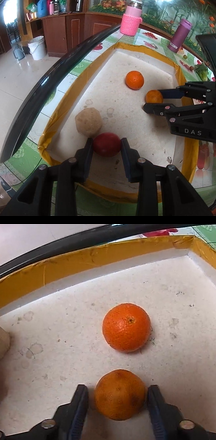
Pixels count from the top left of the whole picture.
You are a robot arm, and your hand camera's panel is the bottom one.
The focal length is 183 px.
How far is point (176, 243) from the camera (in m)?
0.165
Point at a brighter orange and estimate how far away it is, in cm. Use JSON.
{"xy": [126, 327], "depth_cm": 11.8}
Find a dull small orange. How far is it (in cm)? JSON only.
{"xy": [120, 395], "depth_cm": 9.9}
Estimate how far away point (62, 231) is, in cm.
143.5
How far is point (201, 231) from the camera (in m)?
0.216
